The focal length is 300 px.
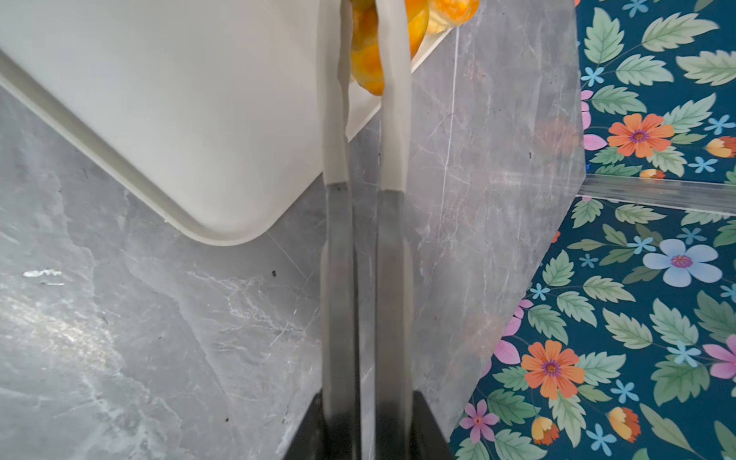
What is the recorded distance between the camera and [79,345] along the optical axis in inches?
5.84

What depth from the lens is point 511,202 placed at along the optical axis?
420 millimetres

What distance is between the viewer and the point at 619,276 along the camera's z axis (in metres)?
0.523

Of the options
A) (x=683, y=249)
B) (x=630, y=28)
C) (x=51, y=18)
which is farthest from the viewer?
(x=683, y=249)

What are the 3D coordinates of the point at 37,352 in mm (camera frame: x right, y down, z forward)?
(-155, 54, 139)

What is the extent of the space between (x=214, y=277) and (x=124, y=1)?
0.133m

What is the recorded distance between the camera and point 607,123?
0.547 metres

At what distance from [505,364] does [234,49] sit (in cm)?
57.4

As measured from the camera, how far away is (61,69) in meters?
0.127

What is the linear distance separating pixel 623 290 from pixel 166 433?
0.642 meters

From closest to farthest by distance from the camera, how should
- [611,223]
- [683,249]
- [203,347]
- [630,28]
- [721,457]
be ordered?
[203,347], [721,457], [630,28], [683,249], [611,223]

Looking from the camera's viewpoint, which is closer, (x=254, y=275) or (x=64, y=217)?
(x=64, y=217)

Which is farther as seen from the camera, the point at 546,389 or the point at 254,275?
the point at 546,389

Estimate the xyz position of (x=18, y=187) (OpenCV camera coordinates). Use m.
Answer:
(-0.147, -0.017, 0.126)

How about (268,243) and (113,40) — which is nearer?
(113,40)

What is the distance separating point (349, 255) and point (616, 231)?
2.237ft

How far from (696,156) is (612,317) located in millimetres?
283

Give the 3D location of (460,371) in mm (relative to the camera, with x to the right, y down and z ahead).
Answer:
(131, 187, 422)

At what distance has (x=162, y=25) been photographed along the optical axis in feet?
0.475

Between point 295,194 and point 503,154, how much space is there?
0.949 ft

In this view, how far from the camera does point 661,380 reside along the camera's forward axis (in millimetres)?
419

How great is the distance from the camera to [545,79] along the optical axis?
0.412 metres

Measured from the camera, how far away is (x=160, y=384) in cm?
17.5
